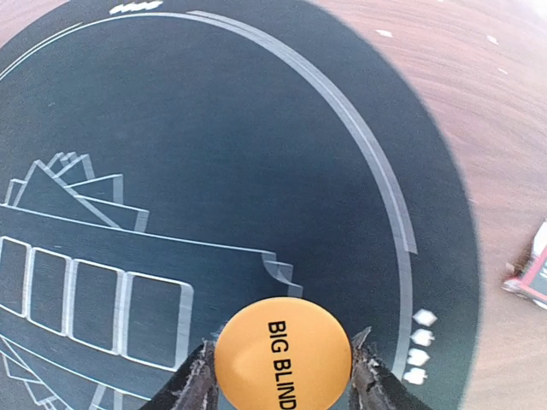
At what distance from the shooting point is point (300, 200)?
13.8 centimetres

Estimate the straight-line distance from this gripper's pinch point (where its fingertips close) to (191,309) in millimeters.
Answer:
55

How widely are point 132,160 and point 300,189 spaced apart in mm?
90

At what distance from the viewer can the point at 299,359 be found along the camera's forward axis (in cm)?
8.7

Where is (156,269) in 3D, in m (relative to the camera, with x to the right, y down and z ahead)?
(-0.058, 0.032, 0.130)

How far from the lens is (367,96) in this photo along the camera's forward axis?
15.1cm

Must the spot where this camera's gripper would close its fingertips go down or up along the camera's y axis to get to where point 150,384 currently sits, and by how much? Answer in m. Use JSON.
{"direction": "down", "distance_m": 0.038}

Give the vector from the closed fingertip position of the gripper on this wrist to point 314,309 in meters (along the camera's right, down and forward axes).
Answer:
(0.011, -0.019, 0.000)

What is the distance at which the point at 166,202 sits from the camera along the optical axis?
137 millimetres

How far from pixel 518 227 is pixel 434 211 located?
71mm

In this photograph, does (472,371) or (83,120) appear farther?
(83,120)

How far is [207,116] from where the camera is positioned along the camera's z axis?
14.6 cm

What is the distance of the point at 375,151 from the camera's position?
145 mm

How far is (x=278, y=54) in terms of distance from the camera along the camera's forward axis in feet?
0.512

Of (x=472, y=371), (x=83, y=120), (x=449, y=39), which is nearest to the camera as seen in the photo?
(x=472, y=371)

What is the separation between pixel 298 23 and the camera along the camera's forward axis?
16.2 cm

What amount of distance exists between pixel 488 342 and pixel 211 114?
0.678 ft

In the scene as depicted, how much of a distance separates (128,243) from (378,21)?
0.691 ft

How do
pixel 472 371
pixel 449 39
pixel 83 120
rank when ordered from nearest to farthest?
pixel 472 371 < pixel 83 120 < pixel 449 39

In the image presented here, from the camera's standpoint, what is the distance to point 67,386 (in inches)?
4.44

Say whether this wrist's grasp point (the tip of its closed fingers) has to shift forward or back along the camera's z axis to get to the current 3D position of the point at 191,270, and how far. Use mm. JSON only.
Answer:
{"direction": "forward", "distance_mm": 38}

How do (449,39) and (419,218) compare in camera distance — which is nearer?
(419,218)

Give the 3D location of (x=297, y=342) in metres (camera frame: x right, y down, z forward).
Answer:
(0.007, 0.046, 0.088)

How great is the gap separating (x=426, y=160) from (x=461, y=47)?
11.4cm

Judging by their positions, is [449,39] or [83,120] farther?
[449,39]

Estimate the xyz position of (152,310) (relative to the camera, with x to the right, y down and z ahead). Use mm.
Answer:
(-61, 52, 126)

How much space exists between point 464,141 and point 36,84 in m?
0.300
